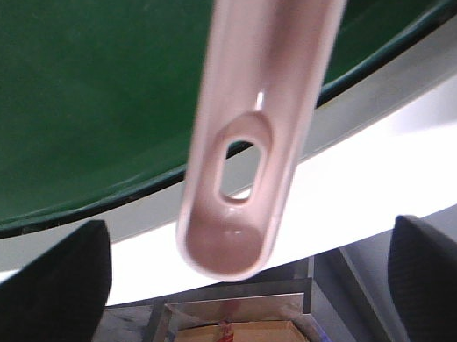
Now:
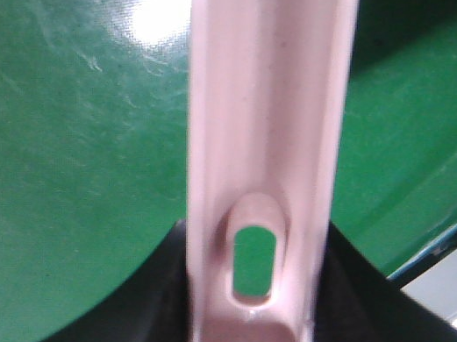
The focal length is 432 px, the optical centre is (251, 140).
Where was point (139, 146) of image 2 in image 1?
out of view
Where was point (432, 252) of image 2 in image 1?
[437, 14]
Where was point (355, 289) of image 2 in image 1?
on the gripper
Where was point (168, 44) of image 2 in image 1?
out of view
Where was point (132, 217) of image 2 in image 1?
out of view
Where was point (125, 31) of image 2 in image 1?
out of view
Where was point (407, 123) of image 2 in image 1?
out of view
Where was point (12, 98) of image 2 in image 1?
out of view
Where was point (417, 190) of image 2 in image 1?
out of view
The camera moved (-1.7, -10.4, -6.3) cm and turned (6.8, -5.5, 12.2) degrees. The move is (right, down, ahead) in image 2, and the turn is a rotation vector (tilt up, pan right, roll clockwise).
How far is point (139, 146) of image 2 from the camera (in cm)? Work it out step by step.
Match in image 1: out of view, so can't triangulate
Depth by eye: about 20.1 cm
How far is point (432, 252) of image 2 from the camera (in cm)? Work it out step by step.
Match in image 1: (437, 14)
Lens distortion: small
Without the rotation = (437, 14) rotated by (-6.8, 5.5, -12.2) degrees = (455, 23)
Parallax in y = 23 - 252 = -229 px
Pixels from centre = 23 - 140 = -117 px
Depth = (focal length * move down - pixels from centre * move ahead) / parallax = (432 * (-10.4) - (-117) * (-6.3)) / (-229) = (-4492.8 - 737.1) / (-229) = -5229.9 / (-229) = 22.8 cm
